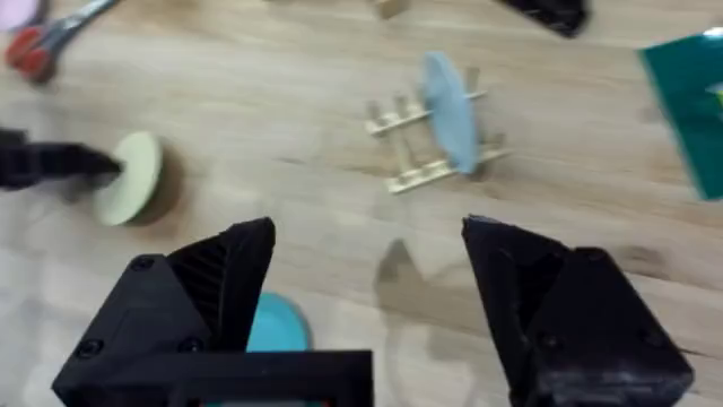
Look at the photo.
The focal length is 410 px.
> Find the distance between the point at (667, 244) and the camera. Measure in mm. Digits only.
385
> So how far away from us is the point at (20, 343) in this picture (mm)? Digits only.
492
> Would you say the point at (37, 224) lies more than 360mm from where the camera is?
Yes.
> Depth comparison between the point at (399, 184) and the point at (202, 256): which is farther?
point at (399, 184)
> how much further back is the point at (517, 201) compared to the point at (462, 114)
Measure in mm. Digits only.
82
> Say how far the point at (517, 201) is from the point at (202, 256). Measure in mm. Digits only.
337
